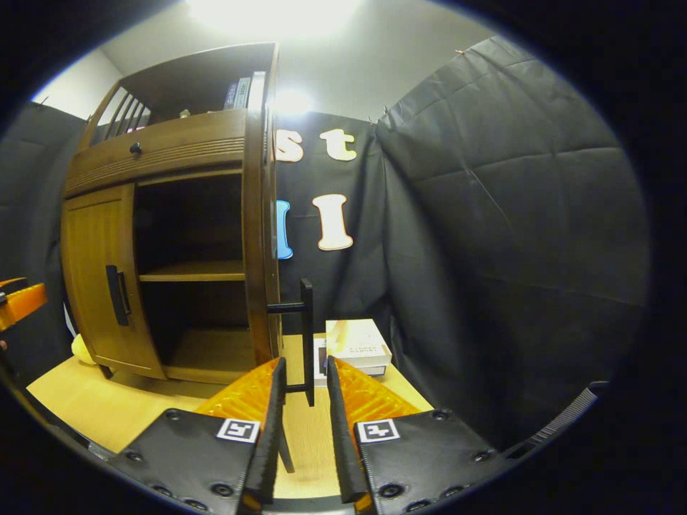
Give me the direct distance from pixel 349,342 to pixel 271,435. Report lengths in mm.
634 mm
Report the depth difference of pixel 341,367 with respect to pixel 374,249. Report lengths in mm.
-1083 mm
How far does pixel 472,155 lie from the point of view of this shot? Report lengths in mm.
580 mm
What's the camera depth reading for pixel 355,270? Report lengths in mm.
1220 mm
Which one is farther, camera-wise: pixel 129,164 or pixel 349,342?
pixel 349,342
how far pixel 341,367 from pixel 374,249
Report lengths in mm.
1102 mm
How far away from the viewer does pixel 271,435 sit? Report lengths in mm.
56 mm
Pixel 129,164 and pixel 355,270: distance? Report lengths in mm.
1107 mm
